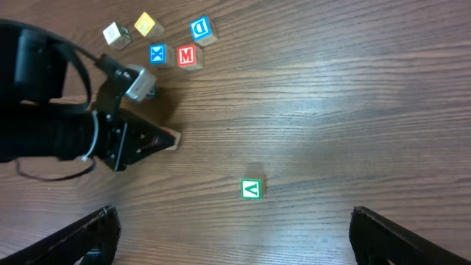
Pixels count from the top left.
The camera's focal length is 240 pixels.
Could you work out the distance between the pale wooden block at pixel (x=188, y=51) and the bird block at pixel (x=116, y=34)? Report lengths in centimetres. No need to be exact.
about 14 cm
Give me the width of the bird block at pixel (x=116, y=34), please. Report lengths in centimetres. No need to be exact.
about 4 cm
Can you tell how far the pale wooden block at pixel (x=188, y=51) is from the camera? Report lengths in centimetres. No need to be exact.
about 36 cm
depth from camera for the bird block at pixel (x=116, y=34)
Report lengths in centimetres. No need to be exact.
about 41 cm
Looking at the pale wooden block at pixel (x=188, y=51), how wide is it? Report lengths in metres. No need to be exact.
about 0.04 m
